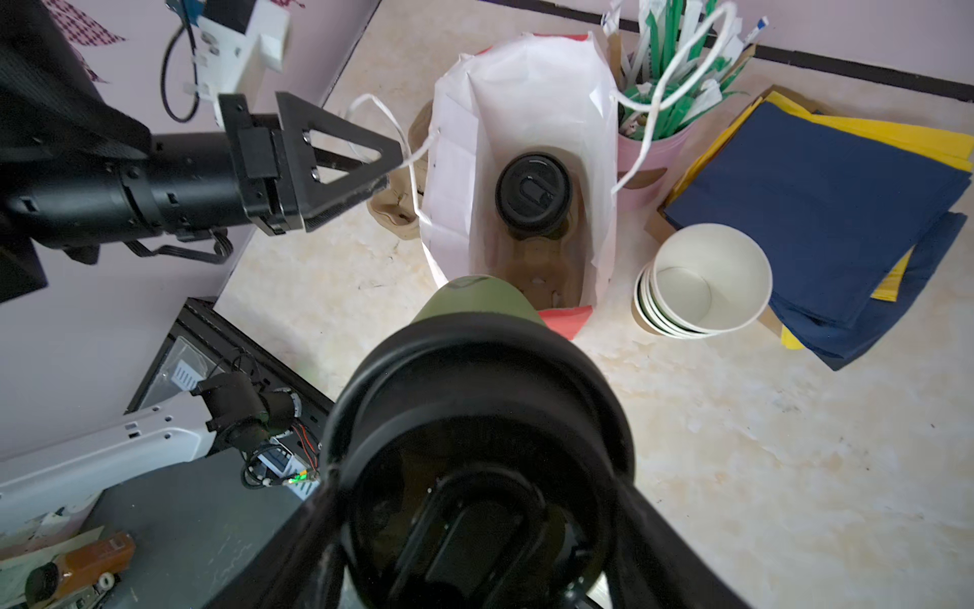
* **width of the black plastic lid at (x=535, y=182) in scene:** 3.3 inches.
* **lens-to-black plastic lid at (x=535, y=182) distance:** 14.9 inches.
